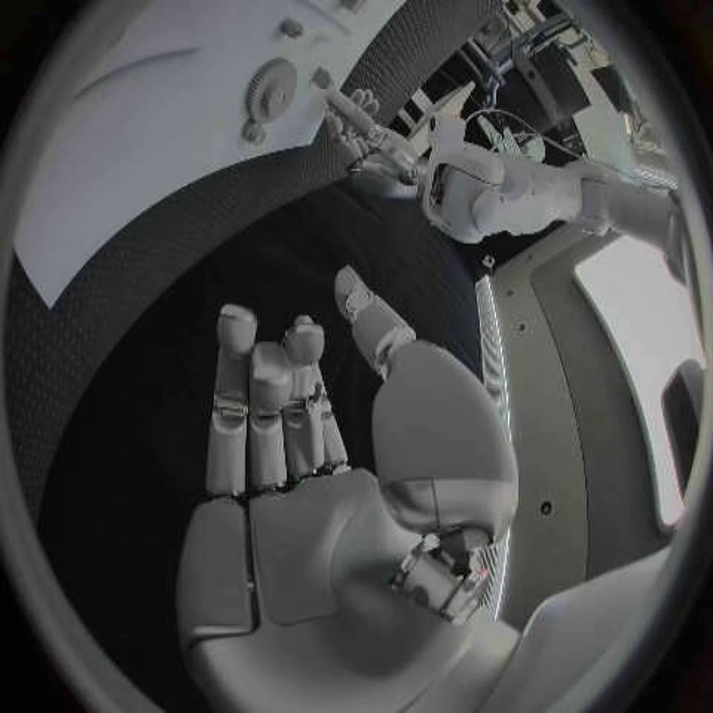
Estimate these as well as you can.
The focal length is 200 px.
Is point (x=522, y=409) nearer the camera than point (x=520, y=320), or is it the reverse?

Point (x=522, y=409).

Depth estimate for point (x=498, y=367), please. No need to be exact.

Roughly 1.8 m.

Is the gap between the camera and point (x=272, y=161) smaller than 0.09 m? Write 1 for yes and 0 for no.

0

